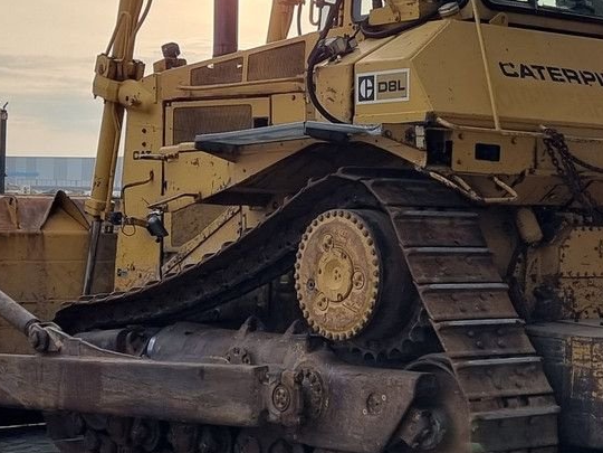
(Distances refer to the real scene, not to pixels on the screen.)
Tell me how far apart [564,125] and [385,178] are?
108cm

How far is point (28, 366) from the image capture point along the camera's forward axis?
29.8ft

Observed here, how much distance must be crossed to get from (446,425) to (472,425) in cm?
44

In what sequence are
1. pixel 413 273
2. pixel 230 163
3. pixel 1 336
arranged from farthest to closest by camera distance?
pixel 1 336
pixel 230 163
pixel 413 273

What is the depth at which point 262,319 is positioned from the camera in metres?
8.84

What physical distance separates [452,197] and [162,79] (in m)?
3.17

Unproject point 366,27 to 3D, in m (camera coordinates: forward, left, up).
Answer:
(8.12, -0.39, 1.18)

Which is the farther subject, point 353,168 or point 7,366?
point 7,366

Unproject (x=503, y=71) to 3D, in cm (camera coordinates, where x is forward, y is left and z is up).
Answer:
(757, -112, 86)

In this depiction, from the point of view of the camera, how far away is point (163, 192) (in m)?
9.75

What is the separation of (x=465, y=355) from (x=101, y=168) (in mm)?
4440

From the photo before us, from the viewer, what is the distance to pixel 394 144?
7.28 metres

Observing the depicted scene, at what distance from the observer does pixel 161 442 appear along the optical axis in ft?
29.0

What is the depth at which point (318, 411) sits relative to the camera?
7.52 m

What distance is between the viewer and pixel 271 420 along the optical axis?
25.0ft

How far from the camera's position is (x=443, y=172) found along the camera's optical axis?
737 centimetres

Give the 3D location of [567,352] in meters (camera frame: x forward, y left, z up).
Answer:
(7.11, -1.38, -0.66)

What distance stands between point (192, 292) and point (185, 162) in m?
0.97

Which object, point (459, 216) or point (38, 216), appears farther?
point (38, 216)

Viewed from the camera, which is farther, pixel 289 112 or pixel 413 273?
pixel 289 112

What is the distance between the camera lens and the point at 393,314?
7.36 meters

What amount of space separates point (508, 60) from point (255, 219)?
6.80 feet

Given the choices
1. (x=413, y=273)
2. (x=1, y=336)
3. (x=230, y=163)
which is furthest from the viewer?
(x=1, y=336)
